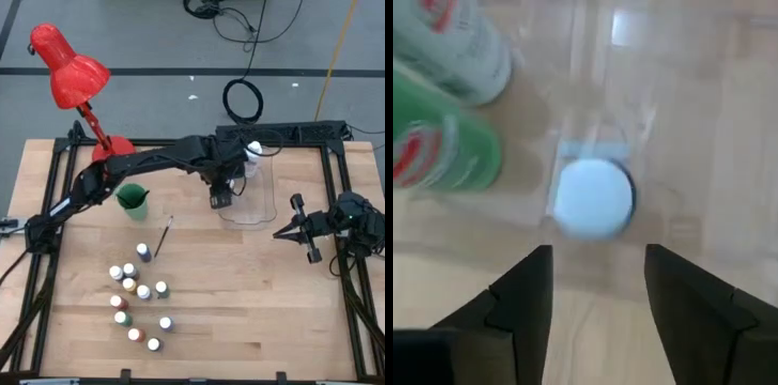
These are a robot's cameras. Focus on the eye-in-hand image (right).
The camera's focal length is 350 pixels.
1. How far should the fingers shift up or down, in the wrist frame, to be in line with the tiny white-capped bottle at x=593, y=200?
1.8 cm up
2. How far do the fingertips need to slide left or right to match up with the larger white bottle at x=450, y=48?
A. 5.9 cm right
B. 5.9 cm left
B.
3. remaining end effector advance to the larger white bottle at x=450, y=48?
A. 11.7 cm
B. 6.2 cm
B.
4. camera view, up or down, to get the fingers pointed at the larger white bottle at x=450, y=48
A. down
B. up
B.
